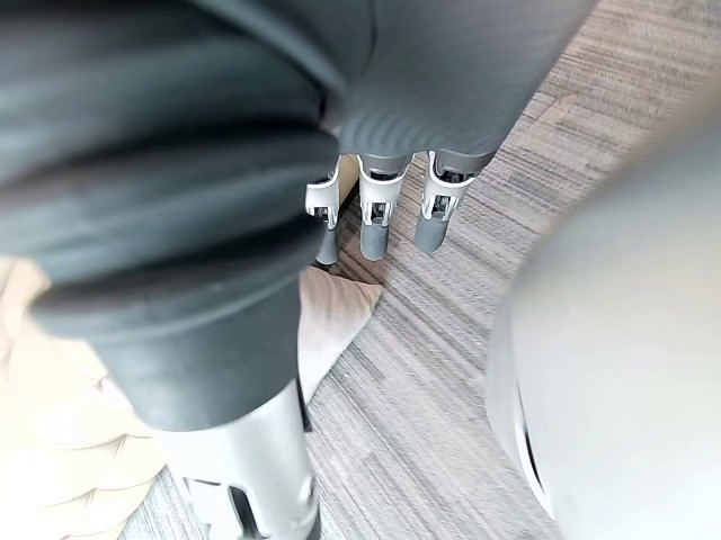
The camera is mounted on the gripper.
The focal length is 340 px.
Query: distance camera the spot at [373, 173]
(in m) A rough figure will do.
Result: 0.14 m
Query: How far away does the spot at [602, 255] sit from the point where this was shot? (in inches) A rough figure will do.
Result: 4 in
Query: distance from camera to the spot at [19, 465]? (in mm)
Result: 685 mm
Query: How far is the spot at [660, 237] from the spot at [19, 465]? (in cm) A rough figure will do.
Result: 105 cm
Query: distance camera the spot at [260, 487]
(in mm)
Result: 68 mm
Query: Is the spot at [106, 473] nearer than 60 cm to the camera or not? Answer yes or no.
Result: No
